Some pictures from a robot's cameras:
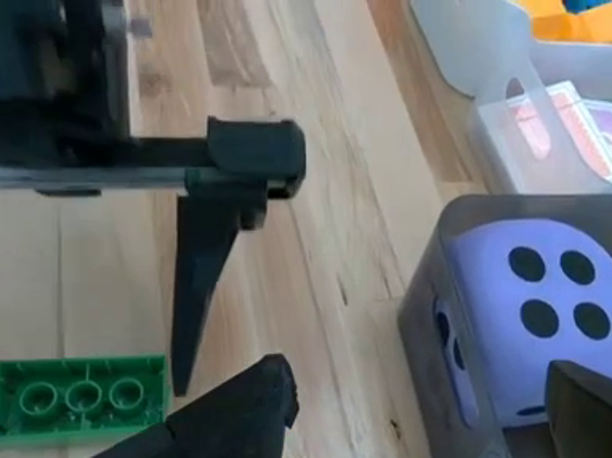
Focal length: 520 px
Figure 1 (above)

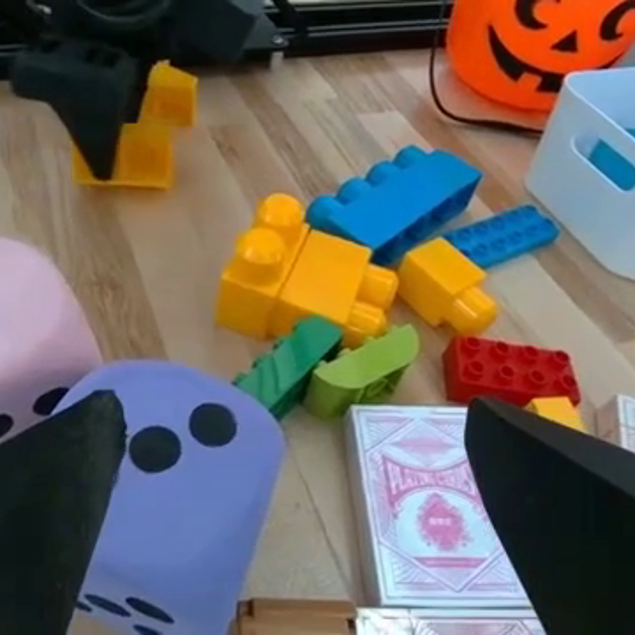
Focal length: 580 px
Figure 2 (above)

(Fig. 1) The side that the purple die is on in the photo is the right.
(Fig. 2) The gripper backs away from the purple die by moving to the right.
